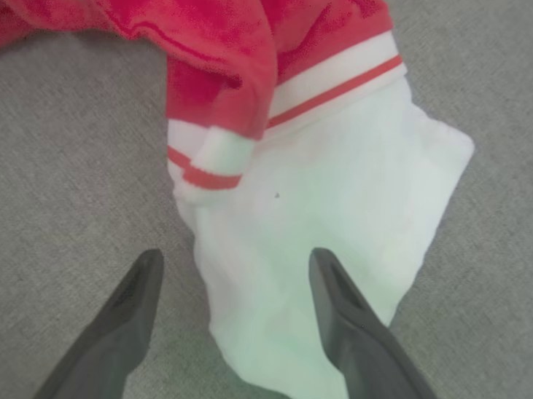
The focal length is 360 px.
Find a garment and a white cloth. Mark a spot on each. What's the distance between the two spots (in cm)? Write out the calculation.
Garment: pixel (316, 165), depth ≈ 14.0 cm
White cloth: pixel (348, 181), depth ≈ 14.1 cm
Offset across the image ≈ 1.4 cm
Depth offset = 14.1 - 14.0 = 0.1 cm
Straight-line distance = sqrt(offset across the image^2 + depth offset^2) = sqrt(1.4^2 + 0.1^2) = 1.4 cm
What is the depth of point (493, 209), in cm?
17.7
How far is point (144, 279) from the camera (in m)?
0.092
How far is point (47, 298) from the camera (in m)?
0.141
